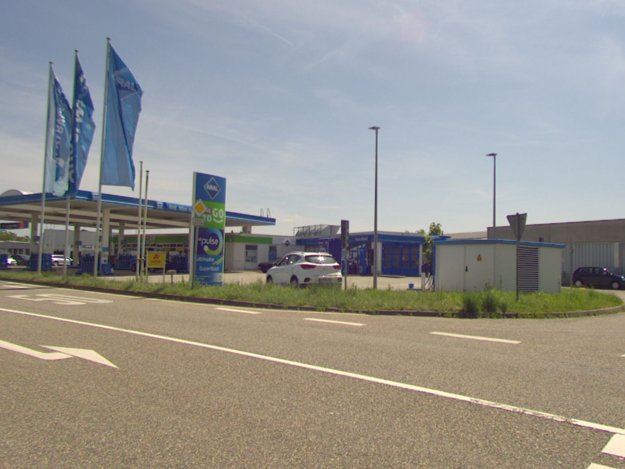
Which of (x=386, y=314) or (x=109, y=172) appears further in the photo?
(x=109, y=172)

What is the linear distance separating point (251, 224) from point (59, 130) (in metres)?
25.5

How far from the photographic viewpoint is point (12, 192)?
1539 inches

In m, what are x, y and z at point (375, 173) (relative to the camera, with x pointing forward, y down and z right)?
(19.09, -2.23, 2.39)

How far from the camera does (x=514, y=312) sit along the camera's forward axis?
490 inches

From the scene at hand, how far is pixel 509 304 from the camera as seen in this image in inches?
510

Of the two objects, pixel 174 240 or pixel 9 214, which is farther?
pixel 174 240

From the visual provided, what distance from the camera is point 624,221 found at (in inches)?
1332

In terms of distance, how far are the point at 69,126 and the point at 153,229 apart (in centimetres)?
3555

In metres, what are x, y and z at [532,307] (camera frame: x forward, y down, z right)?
(13.05, 1.86, 5.76)

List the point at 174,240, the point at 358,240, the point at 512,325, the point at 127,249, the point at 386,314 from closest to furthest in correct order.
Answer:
the point at 512,325
the point at 386,314
the point at 358,240
the point at 174,240
the point at 127,249

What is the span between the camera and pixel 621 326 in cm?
1136

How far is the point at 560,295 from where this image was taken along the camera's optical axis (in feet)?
58.8

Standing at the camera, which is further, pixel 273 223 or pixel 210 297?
pixel 273 223

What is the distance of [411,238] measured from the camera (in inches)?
1821

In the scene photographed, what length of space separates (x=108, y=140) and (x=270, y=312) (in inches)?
497

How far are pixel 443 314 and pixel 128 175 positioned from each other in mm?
14841

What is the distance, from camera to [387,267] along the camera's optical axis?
166 ft

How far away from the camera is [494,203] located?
22702mm

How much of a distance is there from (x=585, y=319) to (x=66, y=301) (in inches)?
564

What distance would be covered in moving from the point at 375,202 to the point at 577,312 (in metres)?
8.06

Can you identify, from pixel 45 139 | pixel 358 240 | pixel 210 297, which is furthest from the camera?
pixel 358 240

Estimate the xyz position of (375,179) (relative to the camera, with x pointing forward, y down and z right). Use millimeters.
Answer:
(19064, -2008, 2389)
